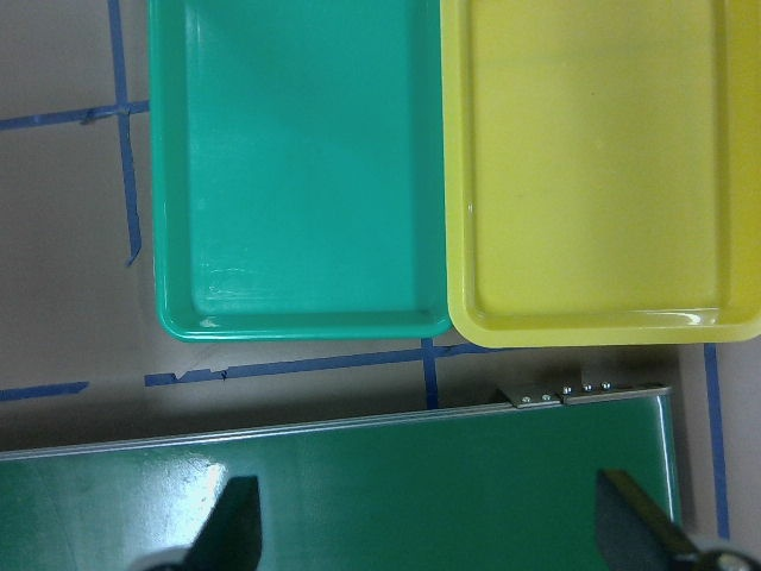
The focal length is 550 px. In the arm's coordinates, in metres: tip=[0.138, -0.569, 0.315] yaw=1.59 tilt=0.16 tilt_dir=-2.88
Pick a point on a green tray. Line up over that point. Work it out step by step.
Green tray: pixel (297, 107)
Spot straight below the gripper: (413, 367)
Gap right in the image ≈ -0.093 m
Gap up in the image ≈ 0.224 m
Image right, in the arm's axes = (cos(yaw), sin(yaw)) = (cos(1.59), sin(1.59)) = (-0.019, 1.000)
Image up, in the arm's axes = (-sin(yaw), cos(yaw)) = (-1.000, -0.019)
Move = gap right × image right + gap up × image up = -0.093 × (-0.019, 1.000) + 0.224 × (-1.000, -0.019) = (-0.222, -0.097) m
Target = tip + move = (0.138, -0.569) + (-0.222, -0.097) = (-0.084, -0.666) m
Length of the move = √((-0.222)² + (-0.097)²) = 0.242 m
Lined up already (within 0.02 m)? 0.242 ≥ 0.02, so no
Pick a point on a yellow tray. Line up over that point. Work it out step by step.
Yellow tray: pixel (603, 119)
Spot straight below the gripper: (413, 367)
Gap right in the image ≈ 0.164 m
Gap up in the image ≈ 0.205 m
Image right, in the arm's axes = (cos(yaw), sin(yaw)) = (cos(1.59), sin(1.59)) = (-0.019, 1.000)
Image up, in the arm's axes = (-sin(yaw), cos(yaw)) = (-1.000, -0.019)
Move = gap right × image right + gap up × image up = 0.164 × (-0.019, 1.000) + 0.205 × (-1.000, -0.019) = (-0.208, 0.160) m
Target = tip + move = (0.138, -0.569) + (-0.208, 0.160) = (-0.070, -0.409) m
Length of the move = √((-0.208)² + 0.160²) = 0.262 m
Lined up already (within 0.02 m)? 0.262 ≥ 0.02, so no
